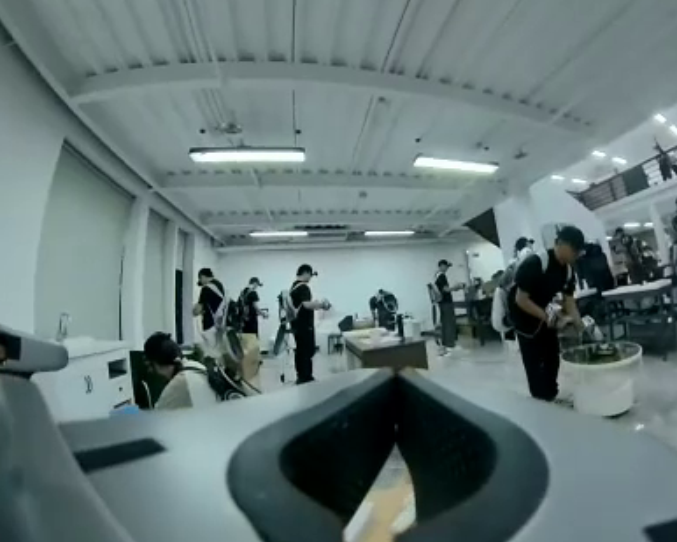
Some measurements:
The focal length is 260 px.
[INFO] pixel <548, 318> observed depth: 1.42 m
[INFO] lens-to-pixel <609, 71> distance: 1.20 m
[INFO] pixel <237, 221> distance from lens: 4.95 m
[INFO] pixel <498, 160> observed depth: 3.12 m
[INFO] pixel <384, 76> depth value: 1.74 m
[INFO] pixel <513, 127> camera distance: 2.33 m
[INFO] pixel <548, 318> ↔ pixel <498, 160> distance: 2.73 m
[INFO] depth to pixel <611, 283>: 2.43 m
